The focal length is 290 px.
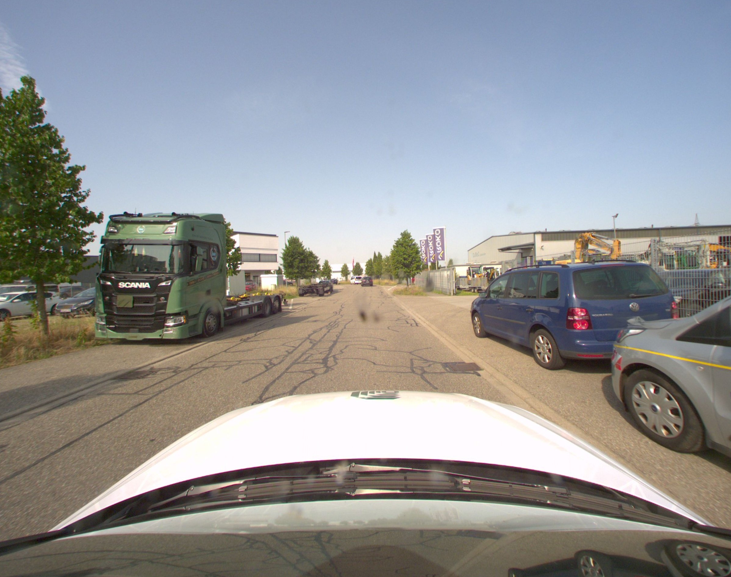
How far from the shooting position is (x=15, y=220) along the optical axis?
706cm

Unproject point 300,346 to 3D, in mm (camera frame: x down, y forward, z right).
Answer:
(1352, 7125, -1548)

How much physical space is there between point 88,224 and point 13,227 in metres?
1.36

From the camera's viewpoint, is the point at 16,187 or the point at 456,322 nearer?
the point at 16,187

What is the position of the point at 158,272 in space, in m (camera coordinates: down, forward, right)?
(-0.43, 7.72, -5.34)

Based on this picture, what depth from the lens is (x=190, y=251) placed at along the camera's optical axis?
8165 mm

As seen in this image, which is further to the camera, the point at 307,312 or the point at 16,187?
the point at 307,312

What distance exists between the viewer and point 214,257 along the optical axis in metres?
9.25

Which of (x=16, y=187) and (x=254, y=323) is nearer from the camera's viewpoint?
(x=16, y=187)

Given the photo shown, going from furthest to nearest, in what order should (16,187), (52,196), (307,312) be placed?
(307,312) → (52,196) → (16,187)

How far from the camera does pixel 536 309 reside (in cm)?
477

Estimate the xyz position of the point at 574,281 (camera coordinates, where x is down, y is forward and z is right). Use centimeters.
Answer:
(-11, 424, 307)

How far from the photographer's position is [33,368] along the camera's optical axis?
599cm

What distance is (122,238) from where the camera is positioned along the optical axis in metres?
7.77

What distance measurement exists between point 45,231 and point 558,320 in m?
11.0

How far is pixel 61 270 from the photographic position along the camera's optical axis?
731cm

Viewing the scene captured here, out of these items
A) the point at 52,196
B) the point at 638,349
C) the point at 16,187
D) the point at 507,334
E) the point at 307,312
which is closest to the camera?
the point at 638,349

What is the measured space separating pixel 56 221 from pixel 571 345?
11472mm

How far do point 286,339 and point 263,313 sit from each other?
5.80 metres

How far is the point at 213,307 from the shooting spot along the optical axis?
31.5ft

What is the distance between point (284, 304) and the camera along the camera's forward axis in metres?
17.1

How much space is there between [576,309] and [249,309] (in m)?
10.9

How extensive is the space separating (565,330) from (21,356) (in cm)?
1064
